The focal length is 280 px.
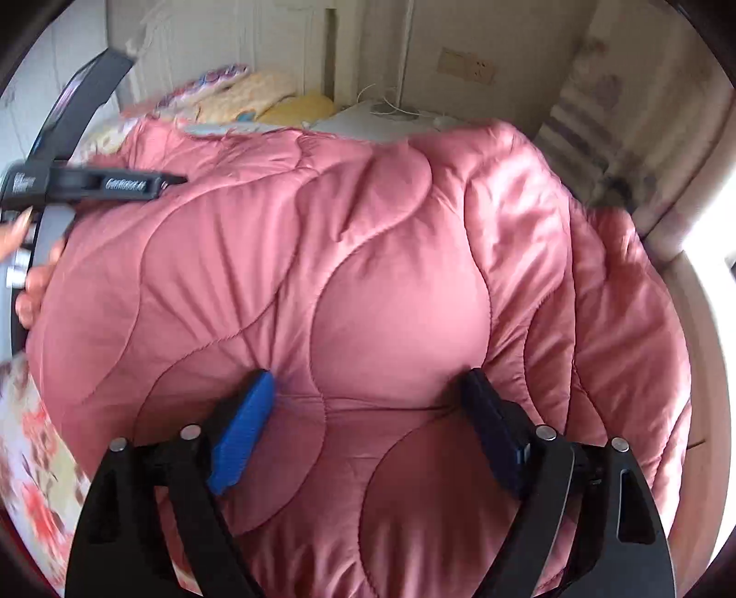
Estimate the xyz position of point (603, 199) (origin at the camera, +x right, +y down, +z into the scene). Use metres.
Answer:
(0.439, -0.198, 0.371)

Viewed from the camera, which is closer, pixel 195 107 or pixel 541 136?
pixel 541 136

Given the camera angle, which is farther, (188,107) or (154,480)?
(188,107)

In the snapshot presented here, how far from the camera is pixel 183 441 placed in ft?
0.21

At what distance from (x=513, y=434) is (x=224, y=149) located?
0.985 feet

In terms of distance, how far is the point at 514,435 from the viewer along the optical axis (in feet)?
0.24

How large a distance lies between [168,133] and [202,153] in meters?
0.08

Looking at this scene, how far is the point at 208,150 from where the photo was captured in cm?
21.8

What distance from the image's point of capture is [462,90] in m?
0.69

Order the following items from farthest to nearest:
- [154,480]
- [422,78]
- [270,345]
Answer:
1. [422,78]
2. [270,345]
3. [154,480]

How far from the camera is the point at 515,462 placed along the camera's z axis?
6.4cm

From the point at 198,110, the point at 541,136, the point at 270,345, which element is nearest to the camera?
the point at 270,345

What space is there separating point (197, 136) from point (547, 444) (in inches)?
14.63

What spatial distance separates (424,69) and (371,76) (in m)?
0.19

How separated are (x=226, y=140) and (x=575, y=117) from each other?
26.63 inches

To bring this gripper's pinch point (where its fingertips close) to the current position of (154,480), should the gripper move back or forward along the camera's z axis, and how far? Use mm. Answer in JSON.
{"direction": "back", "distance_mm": 76}

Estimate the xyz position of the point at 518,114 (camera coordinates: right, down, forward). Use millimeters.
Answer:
(489, -626, 681)

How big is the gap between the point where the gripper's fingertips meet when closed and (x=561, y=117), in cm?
71.4

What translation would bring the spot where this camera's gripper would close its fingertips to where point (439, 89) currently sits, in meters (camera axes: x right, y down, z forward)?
(0.230, -0.745, 0.585)

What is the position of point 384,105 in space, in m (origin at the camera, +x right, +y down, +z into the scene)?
(0.049, -0.658, 0.768)

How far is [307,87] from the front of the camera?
32.31 inches

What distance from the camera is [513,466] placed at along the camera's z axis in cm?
6.5

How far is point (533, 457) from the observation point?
65mm

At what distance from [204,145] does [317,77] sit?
869 millimetres

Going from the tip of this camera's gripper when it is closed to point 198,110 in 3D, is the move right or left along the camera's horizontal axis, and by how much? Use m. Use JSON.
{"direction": "left", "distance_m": 0.530}

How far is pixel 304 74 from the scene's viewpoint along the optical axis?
2.547ft
